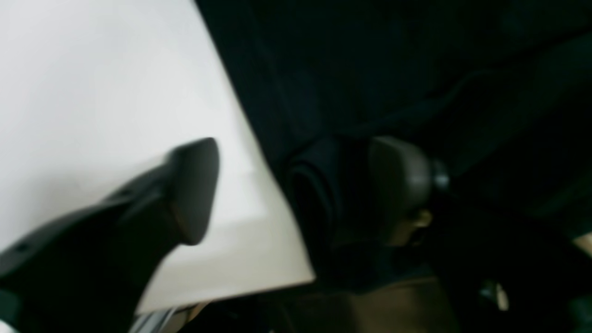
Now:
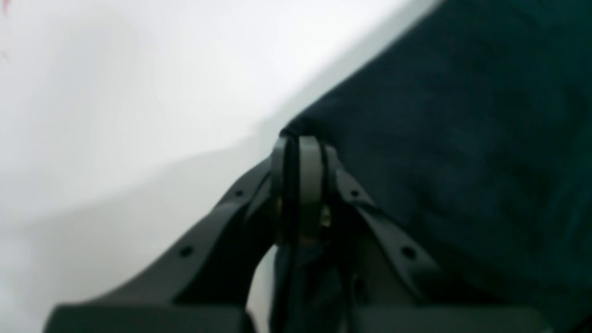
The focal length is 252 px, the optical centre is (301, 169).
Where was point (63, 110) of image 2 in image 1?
out of view
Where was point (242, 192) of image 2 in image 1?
on the gripper
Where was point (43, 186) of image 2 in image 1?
out of view
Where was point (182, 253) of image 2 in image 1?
on the gripper
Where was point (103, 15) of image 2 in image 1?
out of view
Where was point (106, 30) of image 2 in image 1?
out of view
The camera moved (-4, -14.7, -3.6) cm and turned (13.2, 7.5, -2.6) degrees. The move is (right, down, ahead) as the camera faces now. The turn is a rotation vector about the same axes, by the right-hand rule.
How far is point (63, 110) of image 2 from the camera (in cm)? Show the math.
In image 1: out of view, so can't triangulate
Depth ~ 14.1 cm
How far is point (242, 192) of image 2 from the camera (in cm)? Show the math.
In image 1: it moves with the camera, so can't triangulate
Depth ~ 8.8 cm
